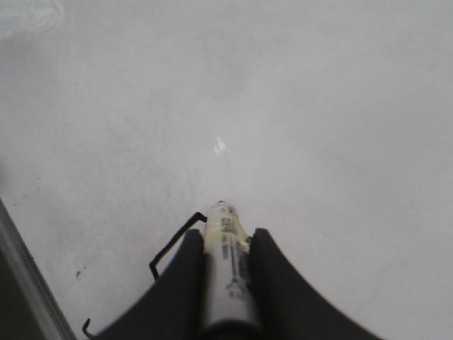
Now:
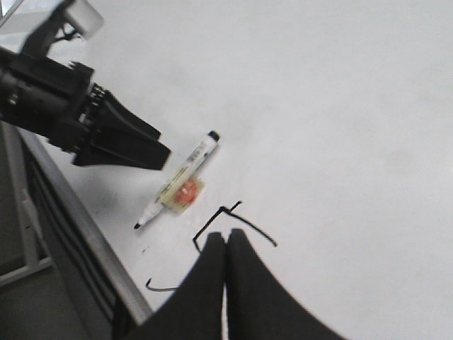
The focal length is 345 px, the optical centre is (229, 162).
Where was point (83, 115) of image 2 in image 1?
moved
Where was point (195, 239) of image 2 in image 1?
[153, 265]
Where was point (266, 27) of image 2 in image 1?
out of view
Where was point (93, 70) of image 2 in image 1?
moved
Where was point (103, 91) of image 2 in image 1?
moved
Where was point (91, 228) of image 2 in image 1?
[6, 230]
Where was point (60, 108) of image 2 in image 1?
moved
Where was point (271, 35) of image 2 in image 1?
out of view
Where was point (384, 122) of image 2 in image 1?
out of view
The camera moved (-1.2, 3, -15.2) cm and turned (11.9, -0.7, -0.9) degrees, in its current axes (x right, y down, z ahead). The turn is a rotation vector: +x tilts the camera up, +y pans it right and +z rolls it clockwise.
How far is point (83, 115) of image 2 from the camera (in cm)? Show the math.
In image 1: it moved, so can't triangulate
Depth ≈ 27.0 cm
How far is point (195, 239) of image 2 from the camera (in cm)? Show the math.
In image 1: (153, 265)
Lens distortion: small
Without the rotation = (153, 265) rotated by (-11.9, 0.7, 0.9) degrees = (148, 348)
Parallax in y = 348 - 239 = 109 px
Pixels from centre = 348 - 162 = 186 px
Depth = (focal length × move down - pixels from centre × move ahead) / parallax = (345 × 3 - 186 × (-15.2)) / 109 = (1035 - (-2827.2)) / 109 = 3862.2 / 109 = 35.4 cm
